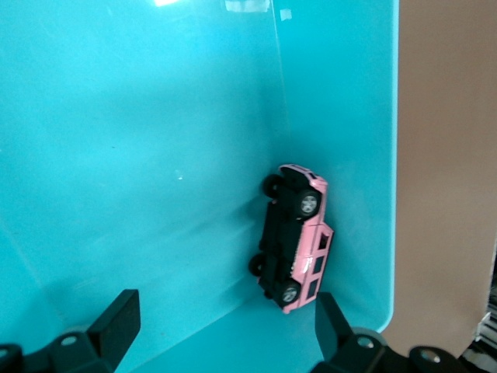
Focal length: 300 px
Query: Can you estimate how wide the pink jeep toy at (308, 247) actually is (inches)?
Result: 2.4 inches
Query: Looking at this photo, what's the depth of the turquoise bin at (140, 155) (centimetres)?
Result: 21.0 centimetres
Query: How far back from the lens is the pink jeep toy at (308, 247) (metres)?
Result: 0.251 metres
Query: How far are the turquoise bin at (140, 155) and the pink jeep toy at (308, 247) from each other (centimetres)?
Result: 15.1 centimetres
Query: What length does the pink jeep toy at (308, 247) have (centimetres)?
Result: 12.0 centimetres
